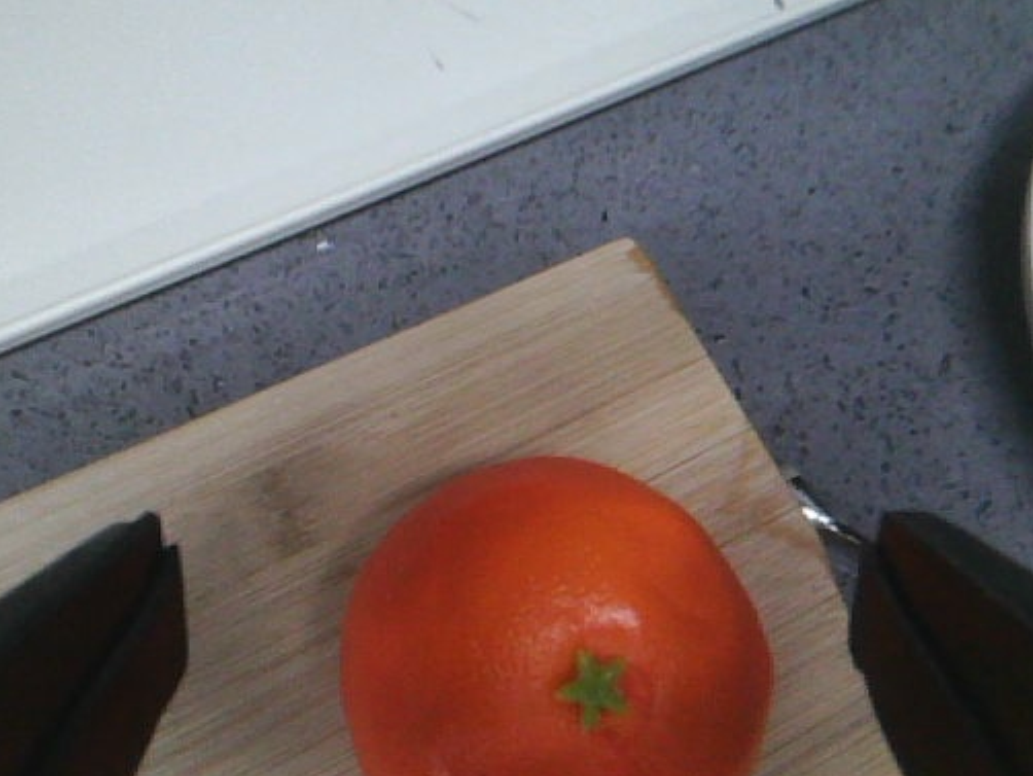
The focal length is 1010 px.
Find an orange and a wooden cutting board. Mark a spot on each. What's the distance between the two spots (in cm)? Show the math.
Orange: at (556, 651), depth ≈ 14.7 cm
Wooden cutting board: at (581, 361), depth ≈ 22.2 cm
Difference across the image ≈ 4.2 cm
Depth difference = 22.2 − 14.7 = 7.5 cm
Straight-line distance = √(difference across the image² + depth difference²) = √(4.2² + 7.5²) = 8.6 cm
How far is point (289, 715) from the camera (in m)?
0.192
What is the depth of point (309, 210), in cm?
23.4
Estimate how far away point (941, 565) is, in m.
0.089
